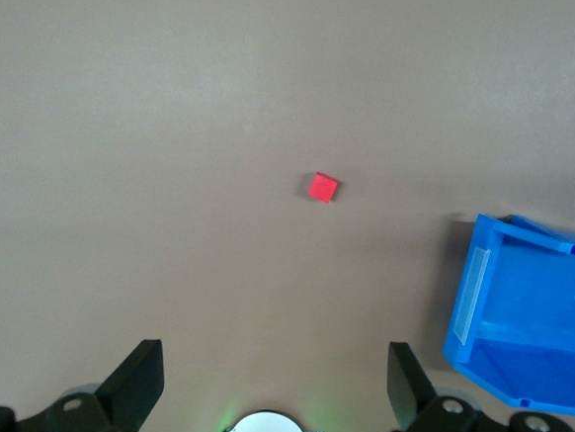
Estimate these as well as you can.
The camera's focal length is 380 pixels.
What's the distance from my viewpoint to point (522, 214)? 60 centimetres
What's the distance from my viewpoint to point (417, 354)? 67 centimetres
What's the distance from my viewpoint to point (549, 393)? 54 centimetres
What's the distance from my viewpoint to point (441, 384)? 68 centimetres
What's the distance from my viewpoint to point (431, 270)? 64 centimetres
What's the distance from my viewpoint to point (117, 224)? 67 centimetres
